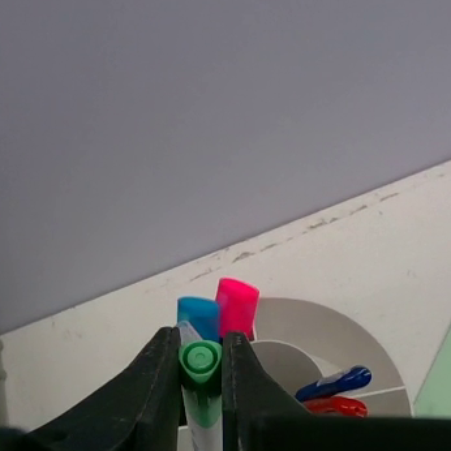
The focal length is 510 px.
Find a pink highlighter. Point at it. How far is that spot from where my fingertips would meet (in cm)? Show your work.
Where the fingertips would meet: at (201, 343), depth ≈ 14.9 cm
Pink highlighter: at (236, 296), depth ≈ 28.1 cm
Forward = object depth − fingertip depth = 28.1 − 14.9 = 13.2 cm
Right of the fingertips ≈ 1.4 cm
Down from the fingertips ≈ -1.1 cm
Distance = √(forward² + right² + down²) = √(13.2² + 1.4² + (-1.1)²) = 13.3 cm
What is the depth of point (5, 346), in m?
0.436
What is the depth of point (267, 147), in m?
0.394
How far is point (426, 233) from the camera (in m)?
0.433
